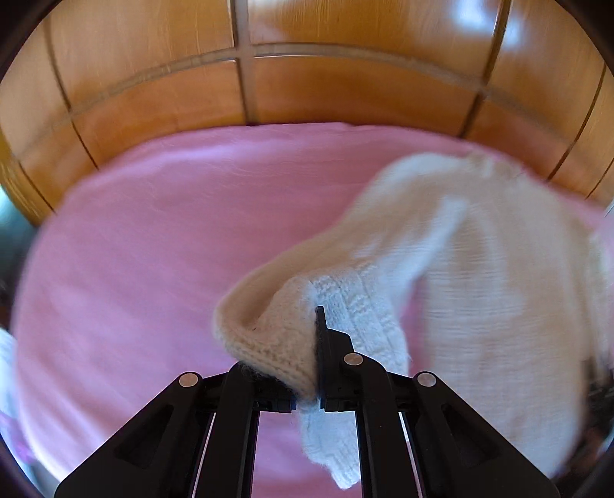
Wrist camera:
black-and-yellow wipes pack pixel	not in view
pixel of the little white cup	no little white cup in this image
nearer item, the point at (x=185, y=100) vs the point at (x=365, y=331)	the point at (x=365, y=331)
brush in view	no
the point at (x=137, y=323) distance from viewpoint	0.166 meters
